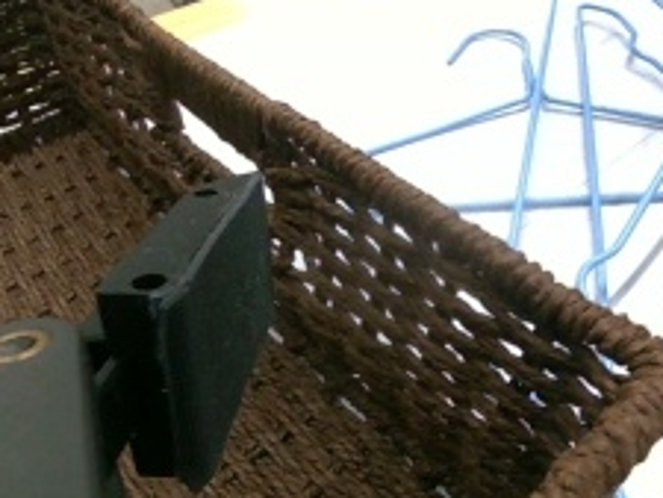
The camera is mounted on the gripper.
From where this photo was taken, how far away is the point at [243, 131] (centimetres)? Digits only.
22.9
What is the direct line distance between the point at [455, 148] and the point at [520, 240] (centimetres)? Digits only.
8.2
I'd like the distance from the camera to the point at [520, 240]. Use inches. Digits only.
12.3
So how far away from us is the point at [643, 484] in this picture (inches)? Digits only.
8.4
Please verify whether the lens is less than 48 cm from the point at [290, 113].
Yes
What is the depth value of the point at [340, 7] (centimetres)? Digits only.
51.8
